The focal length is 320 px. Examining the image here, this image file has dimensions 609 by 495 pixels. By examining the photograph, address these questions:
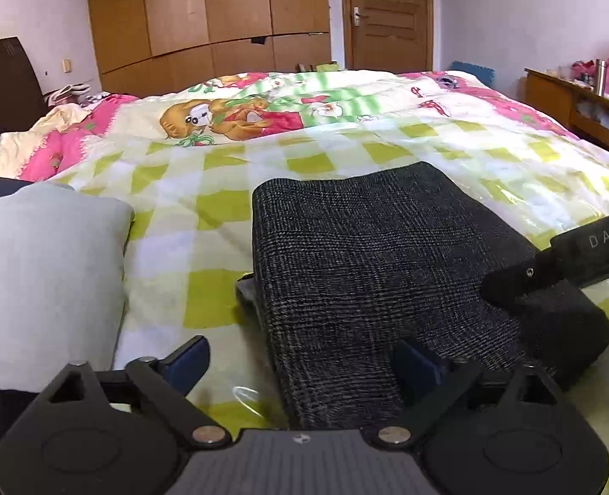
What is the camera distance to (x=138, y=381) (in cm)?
7.5

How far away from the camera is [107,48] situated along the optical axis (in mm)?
1547

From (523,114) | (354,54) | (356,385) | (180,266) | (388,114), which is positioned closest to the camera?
(356,385)

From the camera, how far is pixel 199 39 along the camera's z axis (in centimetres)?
169.5

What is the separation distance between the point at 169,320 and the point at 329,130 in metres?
0.428

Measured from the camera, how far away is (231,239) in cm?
26.3

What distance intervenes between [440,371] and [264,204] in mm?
139

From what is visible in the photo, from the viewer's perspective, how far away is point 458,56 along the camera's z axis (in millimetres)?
2203

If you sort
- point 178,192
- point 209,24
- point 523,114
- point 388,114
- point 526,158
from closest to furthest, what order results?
1. point 178,192
2. point 526,158
3. point 388,114
4. point 523,114
5. point 209,24

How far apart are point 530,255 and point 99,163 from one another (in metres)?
0.610

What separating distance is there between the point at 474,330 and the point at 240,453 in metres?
0.144

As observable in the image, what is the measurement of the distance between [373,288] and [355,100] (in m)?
0.566

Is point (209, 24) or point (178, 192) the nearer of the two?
point (178, 192)

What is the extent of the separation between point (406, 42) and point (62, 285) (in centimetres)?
313.2

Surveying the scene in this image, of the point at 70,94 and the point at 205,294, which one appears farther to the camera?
the point at 70,94

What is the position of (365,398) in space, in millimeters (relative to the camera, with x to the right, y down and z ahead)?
(25, 61, 115)

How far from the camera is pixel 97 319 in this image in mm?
170

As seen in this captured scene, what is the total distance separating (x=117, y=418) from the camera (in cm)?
5.4

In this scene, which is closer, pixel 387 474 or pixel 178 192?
pixel 387 474

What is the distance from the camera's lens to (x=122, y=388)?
0.077 m

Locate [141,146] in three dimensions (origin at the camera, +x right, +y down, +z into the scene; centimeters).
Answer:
(-27.5, -17.6, 46.5)

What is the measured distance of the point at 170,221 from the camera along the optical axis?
292mm

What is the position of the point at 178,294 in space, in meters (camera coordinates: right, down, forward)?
(-0.093, 0.034, 0.217)
